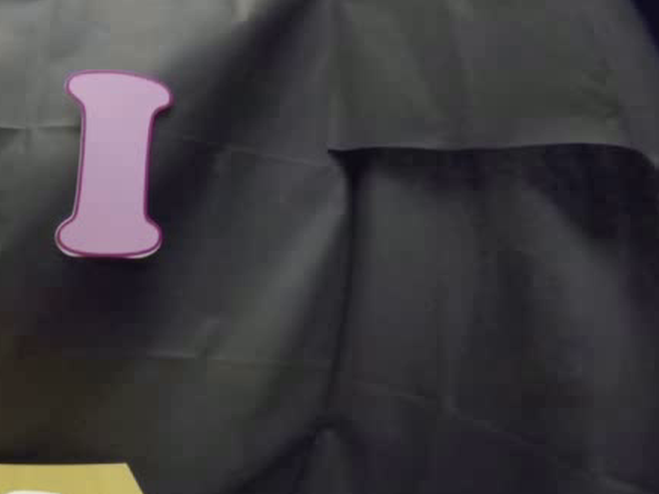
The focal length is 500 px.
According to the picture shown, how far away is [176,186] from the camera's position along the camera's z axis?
0.794 metres

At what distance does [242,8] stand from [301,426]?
0.967 metres

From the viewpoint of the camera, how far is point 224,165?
874 millimetres

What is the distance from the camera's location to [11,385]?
0.626 metres

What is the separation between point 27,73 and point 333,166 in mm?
617

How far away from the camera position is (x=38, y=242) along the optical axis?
65.3cm

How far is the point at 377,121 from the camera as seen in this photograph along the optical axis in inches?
38.16

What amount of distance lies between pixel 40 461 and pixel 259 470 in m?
0.450

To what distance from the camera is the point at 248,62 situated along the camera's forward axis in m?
0.908

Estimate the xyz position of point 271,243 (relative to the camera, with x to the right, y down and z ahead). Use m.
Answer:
(-0.109, -0.007, 0.941)

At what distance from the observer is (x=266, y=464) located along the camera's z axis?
929 millimetres

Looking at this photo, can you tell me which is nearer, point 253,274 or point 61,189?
point 61,189

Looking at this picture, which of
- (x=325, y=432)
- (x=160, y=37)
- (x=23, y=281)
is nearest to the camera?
(x=23, y=281)

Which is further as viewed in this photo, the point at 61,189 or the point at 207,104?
the point at 207,104

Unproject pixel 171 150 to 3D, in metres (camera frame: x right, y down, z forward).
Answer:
(-0.247, -0.188, 0.789)

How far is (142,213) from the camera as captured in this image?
74.5cm

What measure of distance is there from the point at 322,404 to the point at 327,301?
24.4 cm

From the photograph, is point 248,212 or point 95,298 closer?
point 95,298

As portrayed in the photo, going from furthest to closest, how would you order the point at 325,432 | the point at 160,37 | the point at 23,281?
the point at 325,432 → the point at 160,37 → the point at 23,281

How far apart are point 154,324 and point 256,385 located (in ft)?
0.821

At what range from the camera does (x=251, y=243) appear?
90.9 centimetres

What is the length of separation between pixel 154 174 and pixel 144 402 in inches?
17.31

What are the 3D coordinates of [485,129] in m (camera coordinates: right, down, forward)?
(0.282, -0.230, 0.803)
